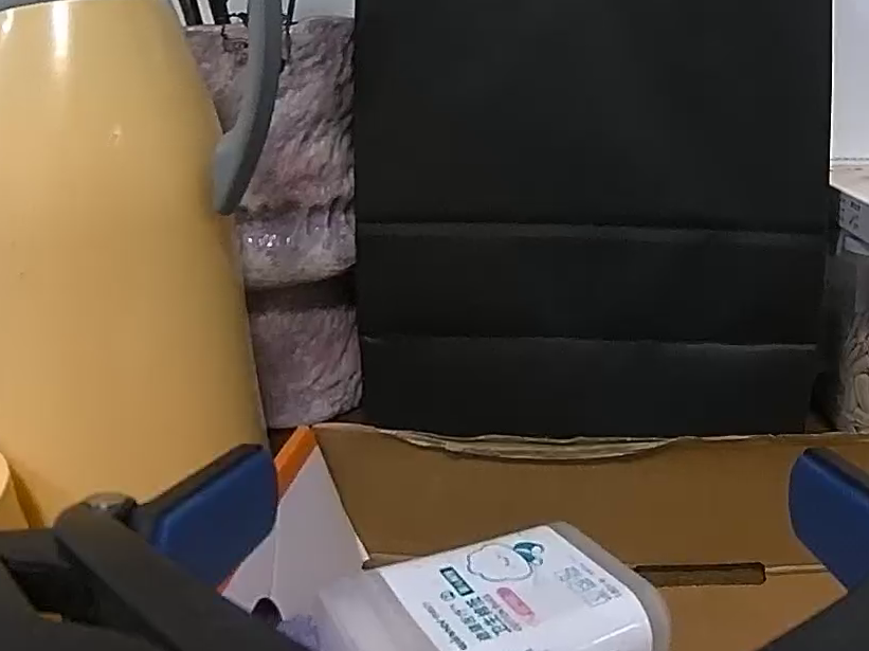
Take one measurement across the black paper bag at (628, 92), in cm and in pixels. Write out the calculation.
Physical span ≈ 24.9 cm
Opposite edges: (356, 92), (829, 92)
Apparent span = 829 − 356 = 473 px
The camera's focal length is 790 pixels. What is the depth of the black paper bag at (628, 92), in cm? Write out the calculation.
Distance from the camera = focal length × physical span ÷ apparent span = 790 × 24.9 ÷ 473 = 41.6 cm
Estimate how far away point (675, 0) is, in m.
0.381
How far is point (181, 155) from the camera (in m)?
0.288
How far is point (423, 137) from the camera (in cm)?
41.2
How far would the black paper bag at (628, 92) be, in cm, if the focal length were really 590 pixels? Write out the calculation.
Distance from the camera = focal length × physical span ÷ apparent span = 590 × 24.9 ÷ 473 = 31.1 cm
